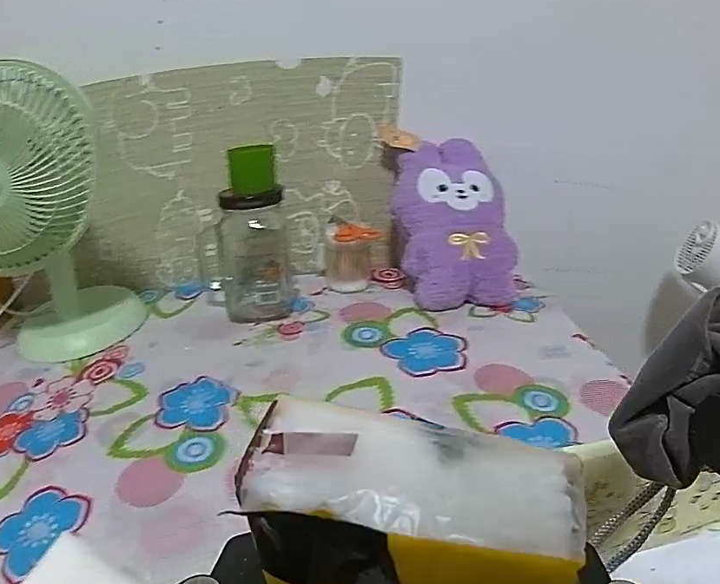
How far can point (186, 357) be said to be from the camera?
52.1 centimetres

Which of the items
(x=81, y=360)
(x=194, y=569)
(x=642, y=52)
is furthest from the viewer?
(x=642, y=52)

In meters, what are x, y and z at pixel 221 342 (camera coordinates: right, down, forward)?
(-0.146, 0.051, 0.549)

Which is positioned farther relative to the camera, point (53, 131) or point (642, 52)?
point (642, 52)

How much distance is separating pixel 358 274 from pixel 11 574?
50.0cm

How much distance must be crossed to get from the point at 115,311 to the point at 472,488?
596 millimetres

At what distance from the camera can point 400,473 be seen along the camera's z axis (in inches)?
2.71

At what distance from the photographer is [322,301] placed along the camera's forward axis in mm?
633

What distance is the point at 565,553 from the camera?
5.8 cm

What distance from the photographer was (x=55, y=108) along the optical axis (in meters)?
0.41

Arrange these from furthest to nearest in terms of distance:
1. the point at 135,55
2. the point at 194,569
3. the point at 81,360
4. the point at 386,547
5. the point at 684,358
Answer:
the point at 135,55, the point at 81,360, the point at 194,569, the point at 684,358, the point at 386,547

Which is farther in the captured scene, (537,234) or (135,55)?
(537,234)

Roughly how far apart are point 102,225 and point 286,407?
0.68 m

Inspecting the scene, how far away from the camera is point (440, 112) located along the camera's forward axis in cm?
67.0

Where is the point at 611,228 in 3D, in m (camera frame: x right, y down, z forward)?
(0.384, -0.106, 0.759)

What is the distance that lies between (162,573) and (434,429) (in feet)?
0.92

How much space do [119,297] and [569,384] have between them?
0.52 metres

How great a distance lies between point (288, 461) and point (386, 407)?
0.37 metres

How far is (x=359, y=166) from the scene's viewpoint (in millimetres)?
686

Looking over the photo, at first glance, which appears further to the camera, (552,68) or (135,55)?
(552,68)

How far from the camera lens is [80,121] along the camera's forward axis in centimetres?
42.9

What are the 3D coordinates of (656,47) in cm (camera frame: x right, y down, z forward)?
(43.0, -38.4, 65.4)

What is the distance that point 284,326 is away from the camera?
0.58 m
